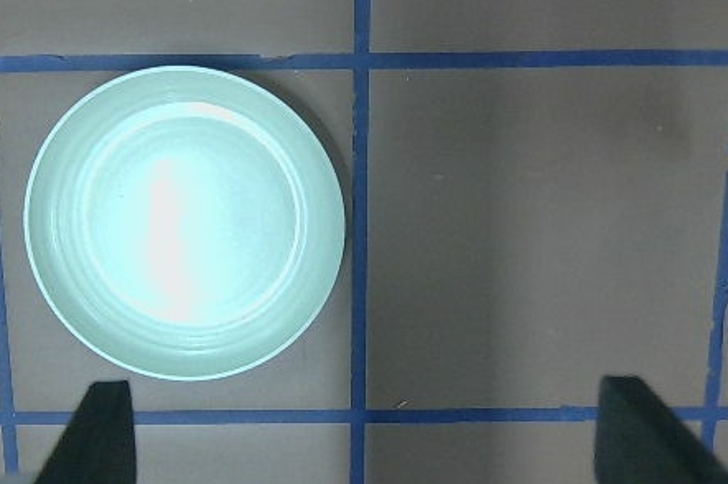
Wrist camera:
### Robot, how far are your fingertips from the plate at x=186, y=213?
(A) 0.756 m
(B) 0.349 m
(C) 1.640 m
(D) 0.161 m
B

